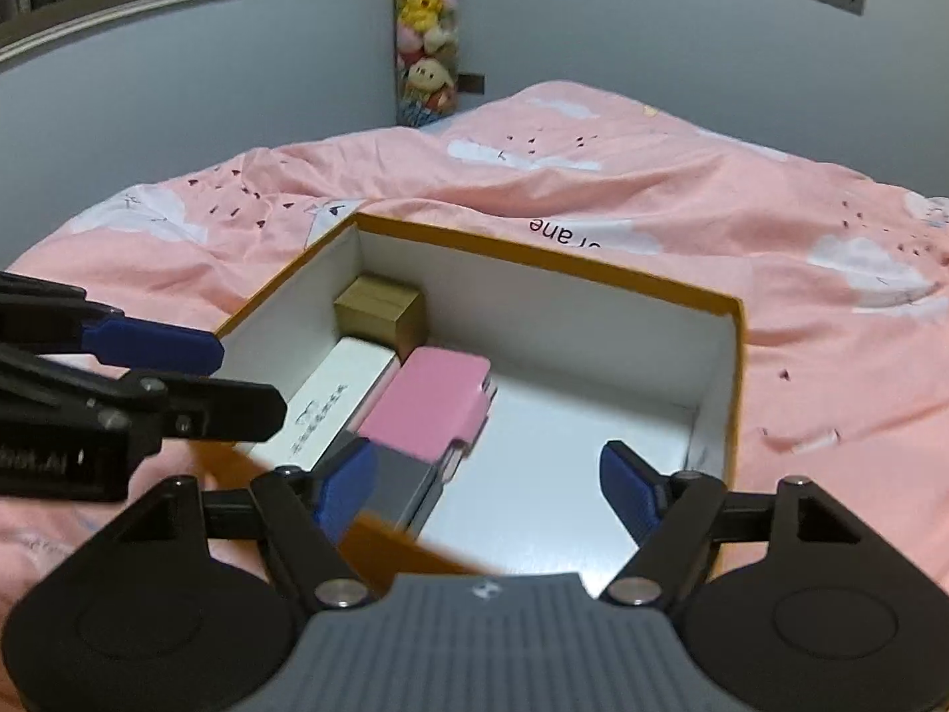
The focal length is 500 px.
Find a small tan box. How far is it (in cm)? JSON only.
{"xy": [379, 311], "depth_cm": 37.2}
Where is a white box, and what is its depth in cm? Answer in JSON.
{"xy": [339, 398], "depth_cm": 34.4}
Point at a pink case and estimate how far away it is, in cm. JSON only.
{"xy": [432, 408], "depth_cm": 34.9}
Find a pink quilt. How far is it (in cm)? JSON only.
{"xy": [831, 315], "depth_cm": 42.6}
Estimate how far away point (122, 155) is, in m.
1.03
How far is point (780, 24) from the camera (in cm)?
129.8
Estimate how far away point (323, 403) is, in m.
0.34
